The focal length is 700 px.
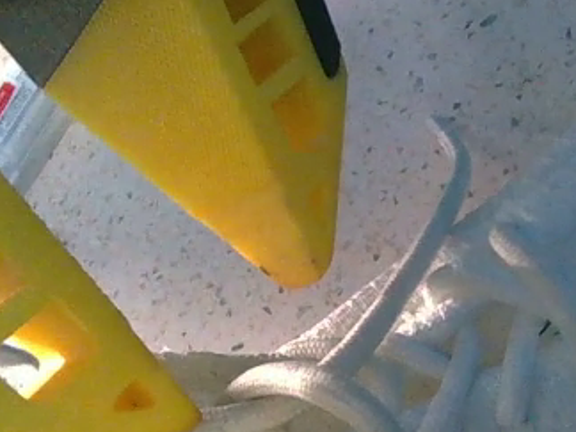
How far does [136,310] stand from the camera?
9.71 inches

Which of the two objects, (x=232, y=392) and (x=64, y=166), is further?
(x=64, y=166)

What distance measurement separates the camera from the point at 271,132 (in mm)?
112

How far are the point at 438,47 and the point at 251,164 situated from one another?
0.399 ft

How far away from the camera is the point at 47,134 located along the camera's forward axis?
12.27 inches

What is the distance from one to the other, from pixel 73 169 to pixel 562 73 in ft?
0.657

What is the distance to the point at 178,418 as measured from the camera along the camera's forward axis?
0.102 metres

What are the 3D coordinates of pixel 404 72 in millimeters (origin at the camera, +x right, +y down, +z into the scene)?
(37, -46, 219)

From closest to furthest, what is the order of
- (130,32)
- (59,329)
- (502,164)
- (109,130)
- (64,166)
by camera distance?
(59,329), (130,32), (109,130), (502,164), (64,166)

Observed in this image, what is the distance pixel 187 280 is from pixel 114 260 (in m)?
0.038

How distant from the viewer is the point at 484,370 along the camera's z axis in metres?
0.121

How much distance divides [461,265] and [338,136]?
0.033 meters

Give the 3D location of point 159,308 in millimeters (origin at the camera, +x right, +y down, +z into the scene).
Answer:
(-42, 31, 241)

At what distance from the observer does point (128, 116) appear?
12.9 centimetres

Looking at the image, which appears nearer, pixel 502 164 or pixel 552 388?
pixel 552 388

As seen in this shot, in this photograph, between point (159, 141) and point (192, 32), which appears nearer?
point (192, 32)

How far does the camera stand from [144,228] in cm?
26.1

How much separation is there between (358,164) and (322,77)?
0.098 metres

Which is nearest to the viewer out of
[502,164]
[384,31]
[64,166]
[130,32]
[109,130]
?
[130,32]

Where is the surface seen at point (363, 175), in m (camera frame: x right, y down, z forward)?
(0.023, -0.012, 0.212)

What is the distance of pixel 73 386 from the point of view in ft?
0.298

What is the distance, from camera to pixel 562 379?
117 mm

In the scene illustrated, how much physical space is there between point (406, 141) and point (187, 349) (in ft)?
0.311
